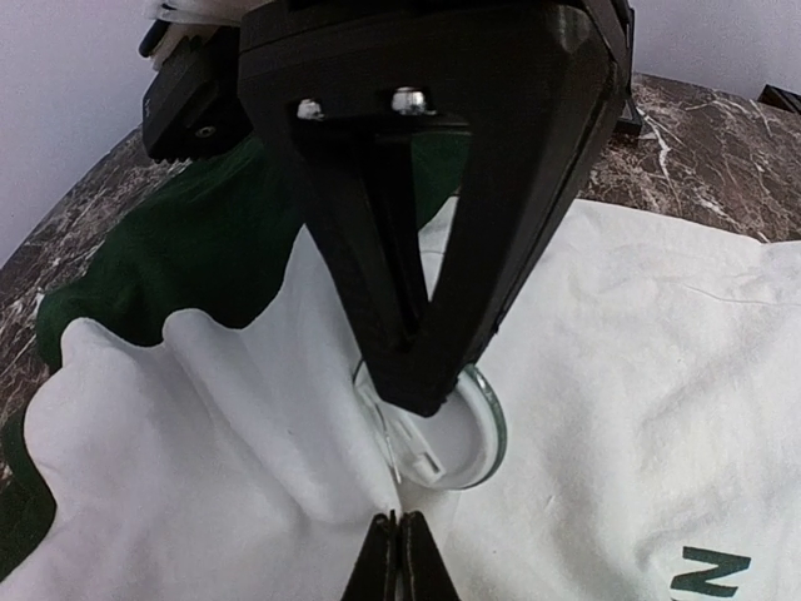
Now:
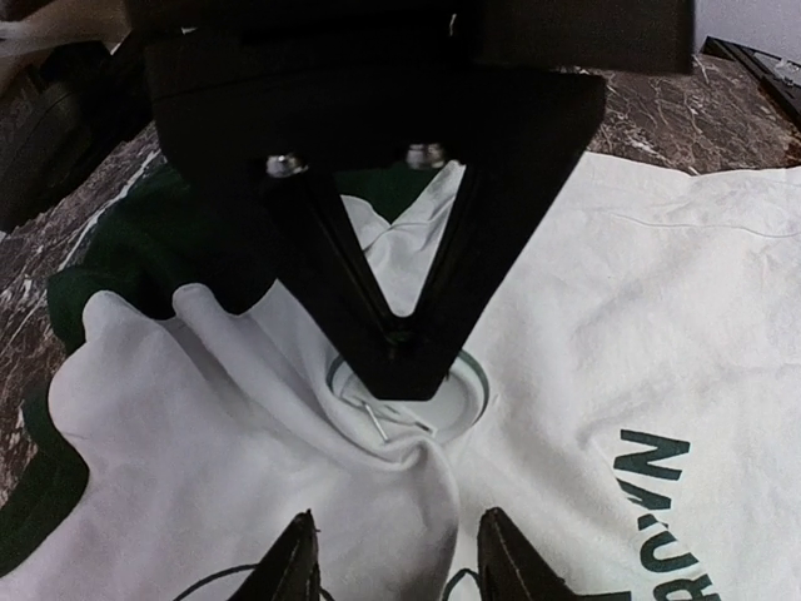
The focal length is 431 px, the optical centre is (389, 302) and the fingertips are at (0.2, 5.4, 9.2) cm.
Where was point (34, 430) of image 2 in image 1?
[11, 456]
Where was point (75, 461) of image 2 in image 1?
[44, 494]
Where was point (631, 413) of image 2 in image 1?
[695, 526]
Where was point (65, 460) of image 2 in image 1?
[35, 492]
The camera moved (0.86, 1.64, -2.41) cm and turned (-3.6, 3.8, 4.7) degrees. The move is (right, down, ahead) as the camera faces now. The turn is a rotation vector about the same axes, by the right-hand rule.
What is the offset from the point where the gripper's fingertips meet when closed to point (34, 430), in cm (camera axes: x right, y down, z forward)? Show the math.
Match in image 1: (11, 456)
Lens distortion: too large to triangulate
Depth ≈ 14.0 cm
Right of the camera ≈ -15.9 cm
Down from the camera ≈ 5.7 cm
Offset = (right, down, depth) - fingertips = (-15.9, 5.7, 14.0) - (0.2, 5.4, 9.2) = (-16.1, 0.3, 4.8) cm
Would the fingertips close on that exact spot? no
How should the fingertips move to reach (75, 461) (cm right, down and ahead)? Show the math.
Match in image 1: (44, 494)
Lens distortion: too large to triangulate
Depth ≈ 14.0 cm
Right of the camera ≈ -13.3 cm
Down from the camera ≈ 6.7 cm
Offset = (right, down, depth) - fingertips = (-13.3, 6.7, 14.0) - (0.2, 5.4, 9.2) = (-13.5, 1.3, 4.8) cm
Would the fingertips close on that exact spot? no
